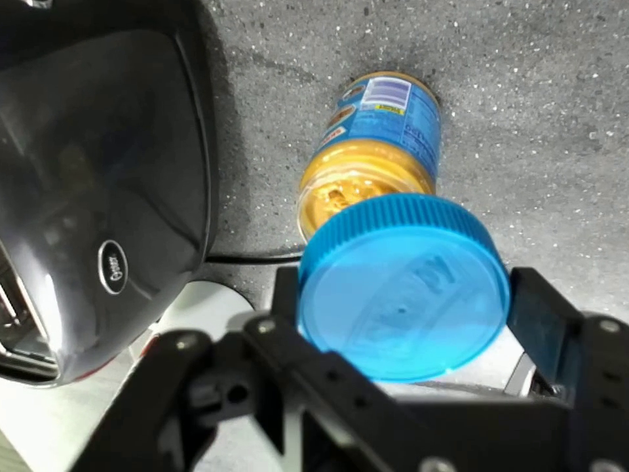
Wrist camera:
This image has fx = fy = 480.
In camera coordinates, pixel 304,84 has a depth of 0.330m.
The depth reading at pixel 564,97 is 0.300m.
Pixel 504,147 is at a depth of 0.329m.
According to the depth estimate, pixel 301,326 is 0.165m from the camera.
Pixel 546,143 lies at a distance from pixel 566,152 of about 0.015m.
